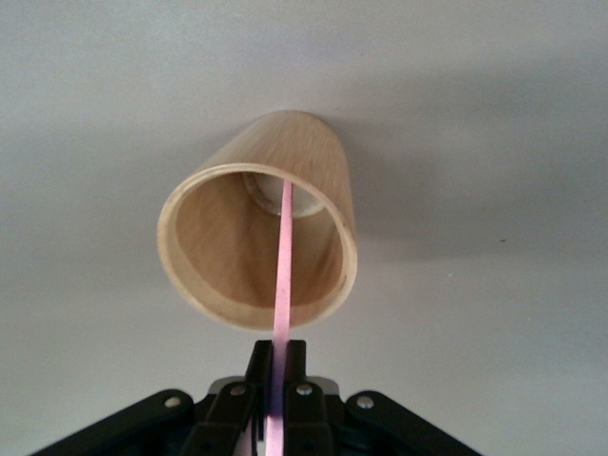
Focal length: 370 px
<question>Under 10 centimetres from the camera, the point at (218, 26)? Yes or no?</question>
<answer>No</answer>
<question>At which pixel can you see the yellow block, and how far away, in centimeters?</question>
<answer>Not visible</answer>
